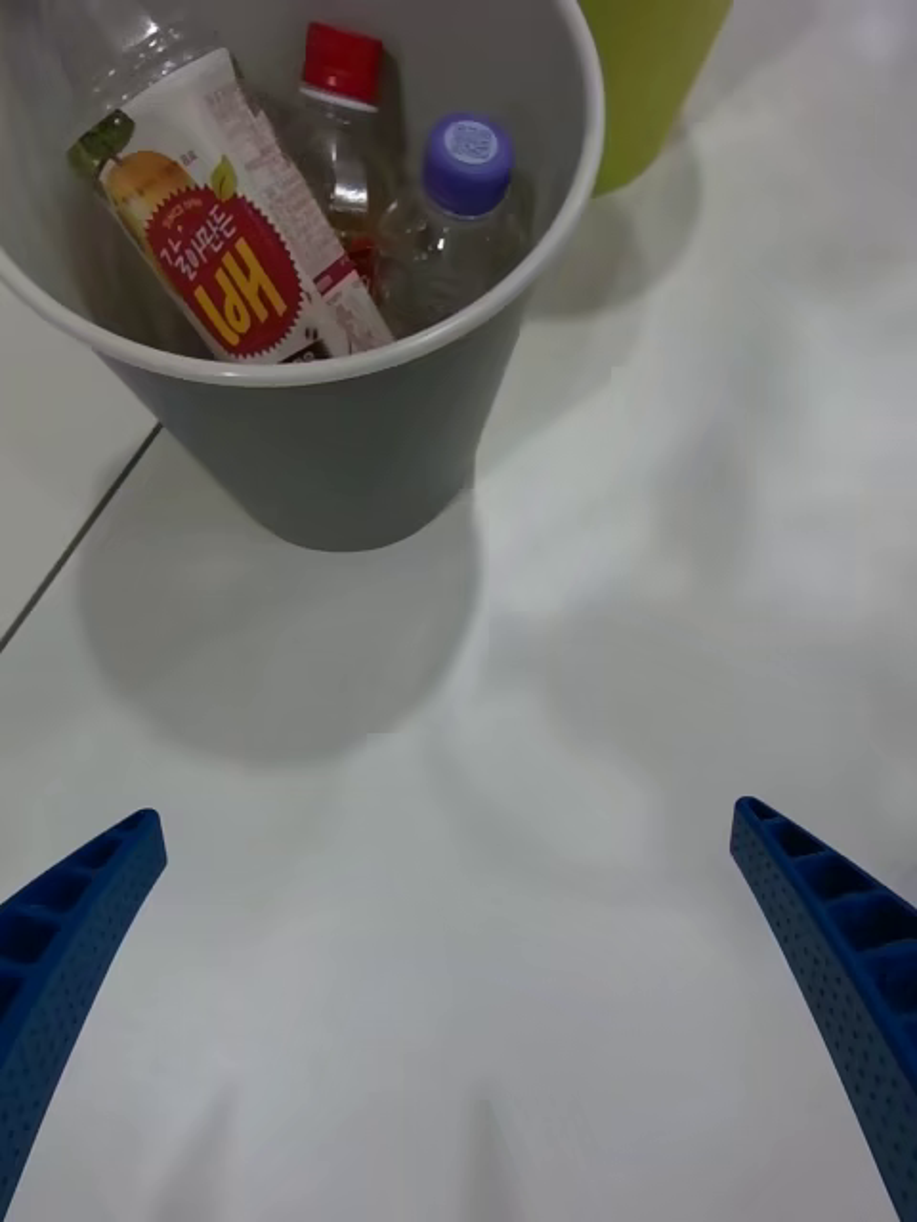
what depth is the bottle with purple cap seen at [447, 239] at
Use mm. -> 274 mm.
